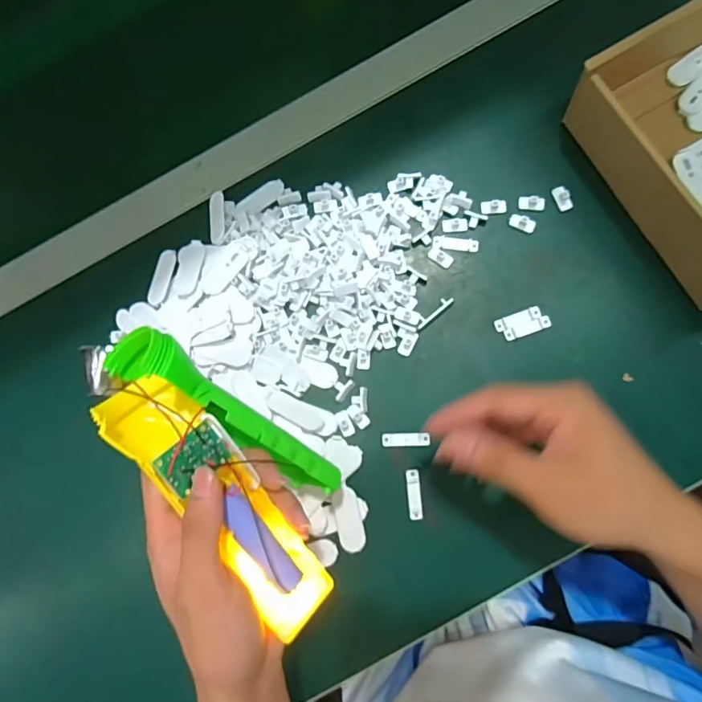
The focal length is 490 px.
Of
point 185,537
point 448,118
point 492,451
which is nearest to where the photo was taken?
point 185,537

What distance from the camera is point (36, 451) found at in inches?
17.25

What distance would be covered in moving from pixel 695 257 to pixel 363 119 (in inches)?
11.17

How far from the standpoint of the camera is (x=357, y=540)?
380 millimetres

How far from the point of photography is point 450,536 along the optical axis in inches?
14.83

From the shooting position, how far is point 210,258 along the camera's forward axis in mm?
415

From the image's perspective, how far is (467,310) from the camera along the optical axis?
0.401 metres

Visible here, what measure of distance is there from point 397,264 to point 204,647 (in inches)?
11.49

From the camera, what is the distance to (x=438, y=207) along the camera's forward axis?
1.338 ft

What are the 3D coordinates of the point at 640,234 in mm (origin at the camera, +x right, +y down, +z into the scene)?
(232, -94, 394)

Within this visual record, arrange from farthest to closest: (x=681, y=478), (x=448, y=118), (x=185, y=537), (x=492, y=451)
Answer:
(x=448, y=118) > (x=681, y=478) > (x=492, y=451) > (x=185, y=537)

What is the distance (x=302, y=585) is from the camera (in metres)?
0.283

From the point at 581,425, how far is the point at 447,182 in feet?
0.774

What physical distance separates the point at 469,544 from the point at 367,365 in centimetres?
15.8

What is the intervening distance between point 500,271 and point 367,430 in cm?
16.8

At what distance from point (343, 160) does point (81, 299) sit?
0.852 ft

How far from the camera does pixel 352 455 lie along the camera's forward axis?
1.282 ft

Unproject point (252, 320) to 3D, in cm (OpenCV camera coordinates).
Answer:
(-8.2, -2.6, 40.8)

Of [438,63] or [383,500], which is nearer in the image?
[383,500]

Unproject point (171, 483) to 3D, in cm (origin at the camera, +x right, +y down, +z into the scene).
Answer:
(-9.2, 6.7, 25.1)

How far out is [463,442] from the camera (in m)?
0.284

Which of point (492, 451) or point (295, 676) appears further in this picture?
point (295, 676)
